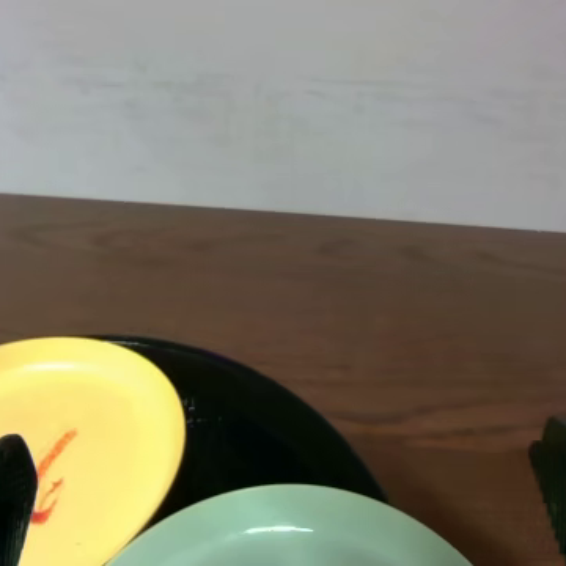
Q1. Teleop check — nudging the hand 0.048 m forward, would it still be short of the pale mint-white plate at pixel [269, 525]? Reply YES or NO.
A1. YES

Q2. The pale mint-white plate at pixel [269, 525]: does the gripper go up or down in its camera picture to point straight at it?
A2. It has to go down to point at the pale mint-white plate at pixel [269, 525].

